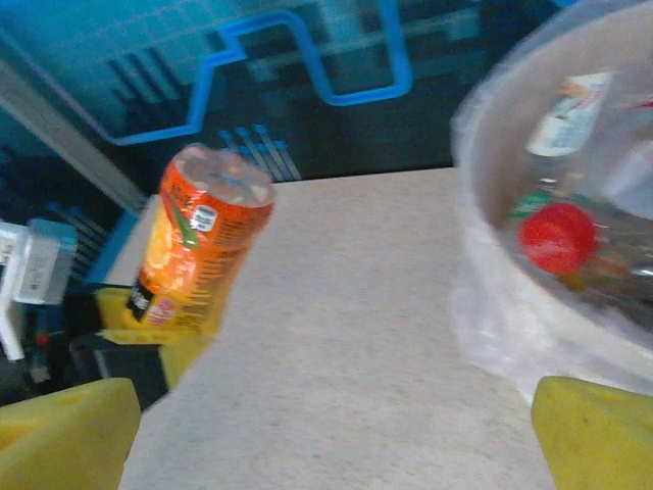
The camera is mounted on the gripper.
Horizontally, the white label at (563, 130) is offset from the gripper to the right.
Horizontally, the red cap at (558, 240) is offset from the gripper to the right.
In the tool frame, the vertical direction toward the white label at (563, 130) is up.
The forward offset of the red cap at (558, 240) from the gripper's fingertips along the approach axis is 8.6 cm.
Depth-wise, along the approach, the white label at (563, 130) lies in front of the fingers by 19.5 cm.
